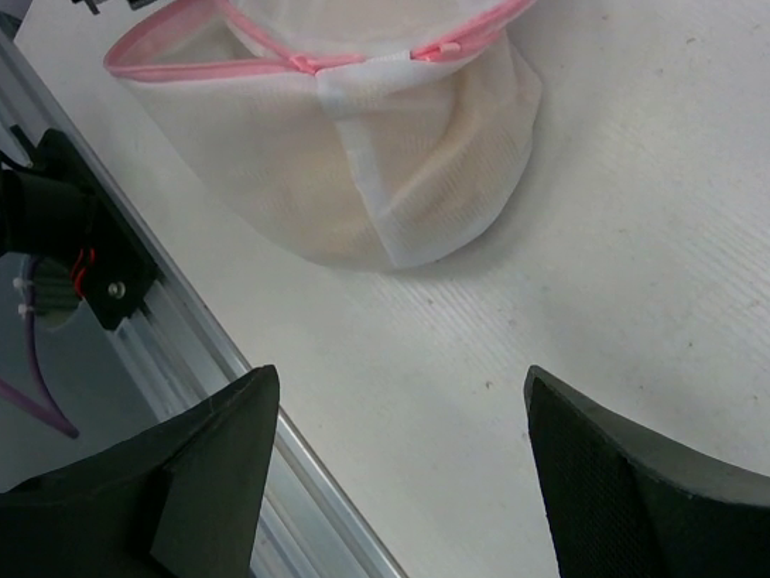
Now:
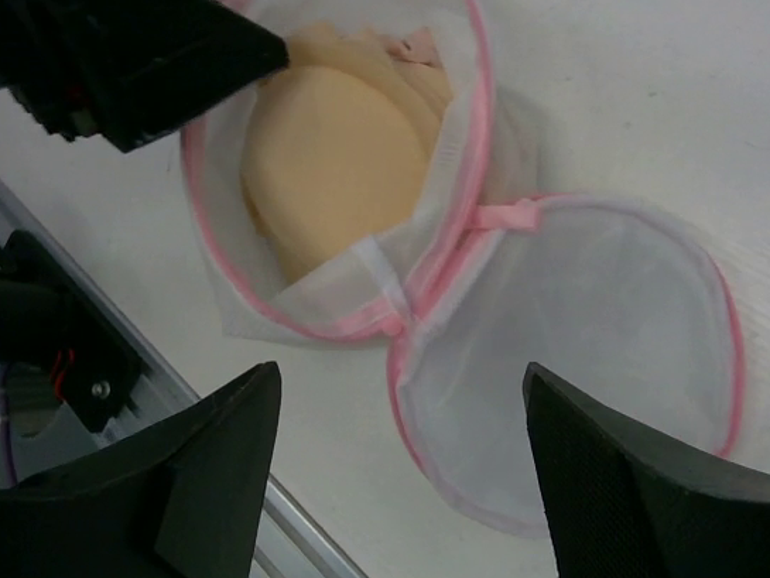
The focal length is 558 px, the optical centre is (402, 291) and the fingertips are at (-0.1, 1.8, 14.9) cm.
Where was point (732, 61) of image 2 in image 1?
out of view
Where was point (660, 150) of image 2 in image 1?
[689, 101]
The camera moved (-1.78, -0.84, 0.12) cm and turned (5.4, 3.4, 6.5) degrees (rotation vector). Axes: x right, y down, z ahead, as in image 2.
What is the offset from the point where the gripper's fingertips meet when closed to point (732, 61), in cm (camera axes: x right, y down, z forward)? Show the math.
Match in image 1: out of view, so can't triangulate
Estimated depth ≈ 26.6 cm
Right of the camera ≈ 16.0 cm
Down from the camera ≈ -11.1 cm
From the fingertips = (right, down, depth) - fingertips = (16.0, -11.1, 26.6) - (-0.1, 1.8, 14.9) = (16.1, -12.9, 11.7) cm
Between the fingers? no
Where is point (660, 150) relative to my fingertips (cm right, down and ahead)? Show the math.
Match in image 1: (689, 101)
Lens distortion: small
Corrected for the turn = (689, 101) rotated by (-5.4, -3.4, -6.5) degrees = (622, 135)
Shift in x = 622 - 660 = -38 px
Pixels from centre = 622 - 402 = 220 px
Depth = (focal length * move right - pixels from centre * move ahead) / shift = (558 * (-1.78) - 220 * 0.12) / (-38) = (-993.24 - 26.4) / (-38) = -1019.64 / (-38) = 26.8 cm
Right of the camera = (x - centre x) * depth / focal length = (660 - 402) * 26.8 / 558 = 12.4 cm
Down from the camera = (y - centre y) * depth / focal length = (150 - 291) * 26.8 / 558 = -6.8 cm
From the fingertips = (right, down, depth) - fingertips = (12.4, -6.8, 26.8) - (-0.1, 1.8, 14.9) = (12.5, -8.6, 11.9) cm
Between the fingers? no
